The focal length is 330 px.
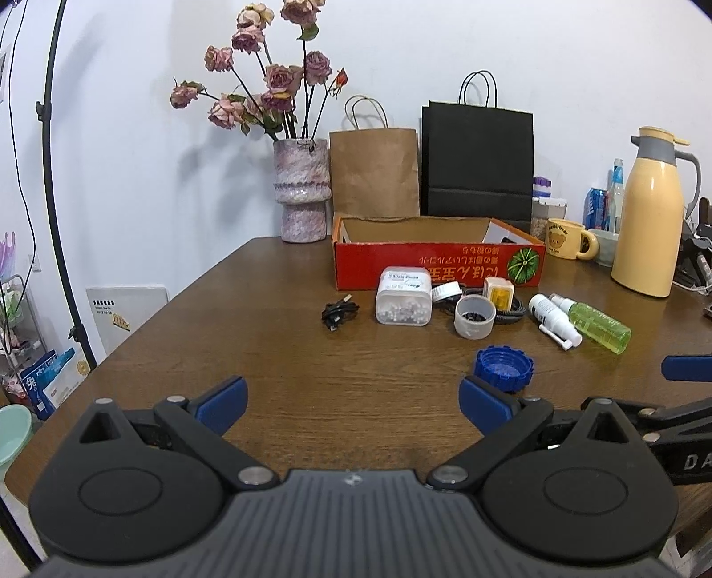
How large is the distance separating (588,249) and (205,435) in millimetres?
827

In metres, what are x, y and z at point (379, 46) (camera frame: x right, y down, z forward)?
(0.065, -0.641, 0.674)

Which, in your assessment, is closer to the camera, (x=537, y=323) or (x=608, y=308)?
(x=537, y=323)

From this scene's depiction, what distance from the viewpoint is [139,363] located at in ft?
1.026

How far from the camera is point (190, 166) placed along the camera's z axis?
0.825m

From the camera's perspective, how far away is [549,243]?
68.2 centimetres

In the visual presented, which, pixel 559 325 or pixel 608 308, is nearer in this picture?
pixel 559 325

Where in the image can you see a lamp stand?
(49, 178)

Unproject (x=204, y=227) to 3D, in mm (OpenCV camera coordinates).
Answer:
(-443, -205, 895)

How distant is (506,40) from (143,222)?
121.0 cm

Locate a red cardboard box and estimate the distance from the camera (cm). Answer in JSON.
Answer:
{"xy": [438, 266], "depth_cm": 47.6}

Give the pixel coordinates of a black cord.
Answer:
(339,311)

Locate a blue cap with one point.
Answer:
[504,367]

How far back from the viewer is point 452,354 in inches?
12.80

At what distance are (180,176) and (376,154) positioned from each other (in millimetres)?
571

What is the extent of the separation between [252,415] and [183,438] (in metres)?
0.195

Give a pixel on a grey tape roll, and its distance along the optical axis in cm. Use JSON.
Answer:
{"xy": [474, 317], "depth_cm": 36.7}

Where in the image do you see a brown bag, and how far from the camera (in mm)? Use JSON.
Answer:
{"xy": [374, 171], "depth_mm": 748}

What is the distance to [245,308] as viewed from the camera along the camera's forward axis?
44.3cm

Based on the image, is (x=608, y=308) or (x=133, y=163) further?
(x=133, y=163)

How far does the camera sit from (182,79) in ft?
2.350

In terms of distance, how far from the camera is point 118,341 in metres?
1.070

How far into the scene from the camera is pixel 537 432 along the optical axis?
7.6 centimetres
